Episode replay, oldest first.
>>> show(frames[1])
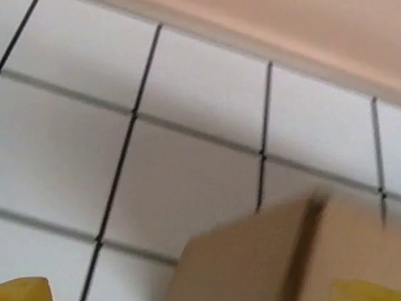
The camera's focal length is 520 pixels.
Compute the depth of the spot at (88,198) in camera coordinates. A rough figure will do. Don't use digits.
Thirty-two centimetres
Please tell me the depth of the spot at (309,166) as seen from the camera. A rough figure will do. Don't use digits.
Forty centimetres
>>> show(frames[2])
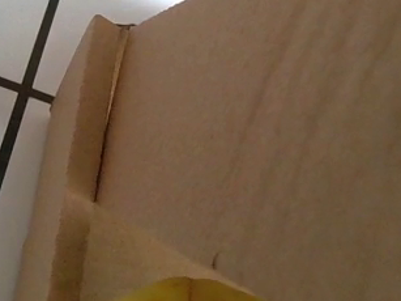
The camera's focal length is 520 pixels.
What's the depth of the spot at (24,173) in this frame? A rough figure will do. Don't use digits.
Sixteen centimetres
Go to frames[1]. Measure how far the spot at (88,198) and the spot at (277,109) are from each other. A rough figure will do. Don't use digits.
Seventeen centimetres
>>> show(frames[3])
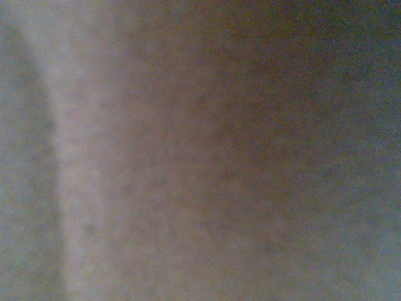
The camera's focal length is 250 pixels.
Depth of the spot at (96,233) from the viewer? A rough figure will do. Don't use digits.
Five centimetres
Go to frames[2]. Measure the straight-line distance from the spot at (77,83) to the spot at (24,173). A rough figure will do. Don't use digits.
Four centimetres
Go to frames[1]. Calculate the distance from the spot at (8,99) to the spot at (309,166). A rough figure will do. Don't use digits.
Twenty-two centimetres
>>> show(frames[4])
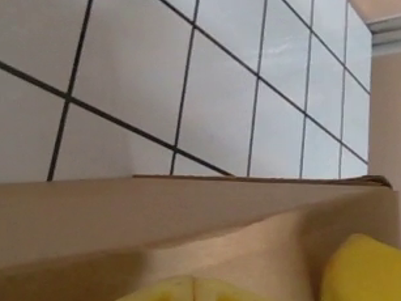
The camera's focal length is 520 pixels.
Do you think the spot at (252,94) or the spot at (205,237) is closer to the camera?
The spot at (205,237)
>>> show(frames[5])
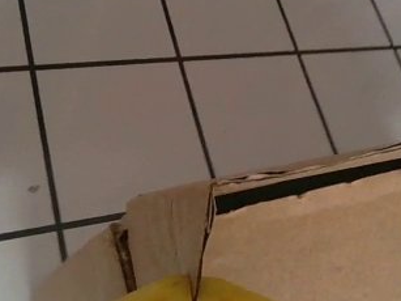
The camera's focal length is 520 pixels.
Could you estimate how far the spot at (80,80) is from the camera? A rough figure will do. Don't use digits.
Thirty-two centimetres
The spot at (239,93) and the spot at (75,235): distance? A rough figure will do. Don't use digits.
Fifteen centimetres
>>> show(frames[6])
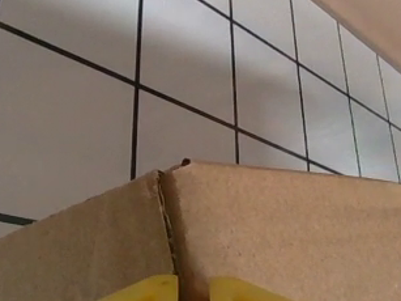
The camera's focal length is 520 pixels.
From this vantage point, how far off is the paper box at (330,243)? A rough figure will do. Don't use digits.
Thirteen centimetres
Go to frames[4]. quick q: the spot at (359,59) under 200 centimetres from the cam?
Yes
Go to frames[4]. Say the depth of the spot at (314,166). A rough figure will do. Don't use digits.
Fifty-six centimetres
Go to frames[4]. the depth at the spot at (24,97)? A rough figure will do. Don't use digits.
Twenty-seven centimetres
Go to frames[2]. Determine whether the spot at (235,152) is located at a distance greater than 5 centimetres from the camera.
Yes
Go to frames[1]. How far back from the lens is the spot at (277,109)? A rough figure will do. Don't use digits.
Forty-two centimetres
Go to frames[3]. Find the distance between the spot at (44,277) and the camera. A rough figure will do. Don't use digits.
Five centimetres
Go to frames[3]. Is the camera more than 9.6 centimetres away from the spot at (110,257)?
No
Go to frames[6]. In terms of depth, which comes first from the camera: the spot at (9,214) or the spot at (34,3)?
The spot at (9,214)
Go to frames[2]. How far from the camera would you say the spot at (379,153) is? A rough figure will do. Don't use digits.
Six centimetres
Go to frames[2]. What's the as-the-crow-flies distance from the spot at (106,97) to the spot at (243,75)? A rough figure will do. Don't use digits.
Six centimetres
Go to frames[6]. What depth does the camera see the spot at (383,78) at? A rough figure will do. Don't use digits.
Sixty-seven centimetres
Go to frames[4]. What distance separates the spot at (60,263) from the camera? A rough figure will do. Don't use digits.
Ten centimetres
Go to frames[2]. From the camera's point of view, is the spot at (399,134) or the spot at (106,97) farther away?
The spot at (106,97)
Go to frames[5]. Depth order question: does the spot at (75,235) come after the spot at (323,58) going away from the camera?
No
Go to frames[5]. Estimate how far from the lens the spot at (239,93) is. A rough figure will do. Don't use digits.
Thirty-six centimetres
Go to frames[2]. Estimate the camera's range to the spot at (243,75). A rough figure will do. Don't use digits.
Nine centimetres
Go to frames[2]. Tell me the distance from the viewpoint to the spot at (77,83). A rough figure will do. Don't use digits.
Fourteen centimetres
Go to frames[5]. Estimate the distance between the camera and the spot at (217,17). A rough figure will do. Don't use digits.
Thirty-eight centimetres
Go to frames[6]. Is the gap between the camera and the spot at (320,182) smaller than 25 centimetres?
Yes
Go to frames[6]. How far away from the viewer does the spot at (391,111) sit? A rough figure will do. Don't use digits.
Sixty-five centimetres
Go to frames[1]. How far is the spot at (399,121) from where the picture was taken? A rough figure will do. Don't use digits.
Forty-six centimetres
